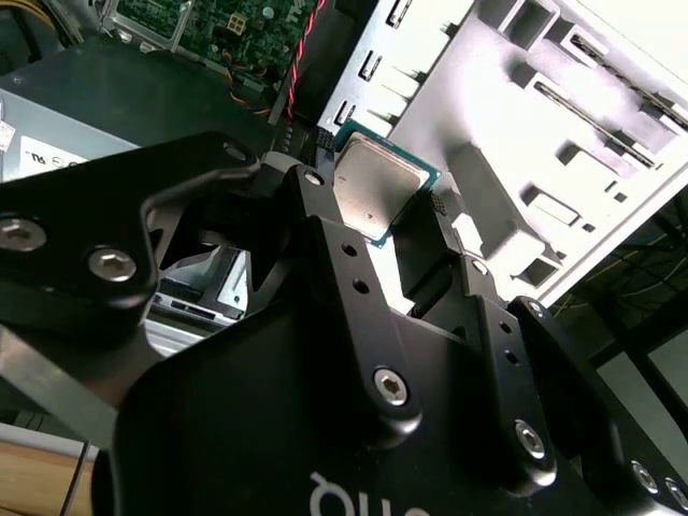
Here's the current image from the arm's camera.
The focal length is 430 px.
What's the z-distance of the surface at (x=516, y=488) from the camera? Estimated at 2.7 inches.
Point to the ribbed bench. I can't spot any ribbed bench.
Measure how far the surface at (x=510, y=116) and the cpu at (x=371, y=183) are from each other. I get 10.1 inches.
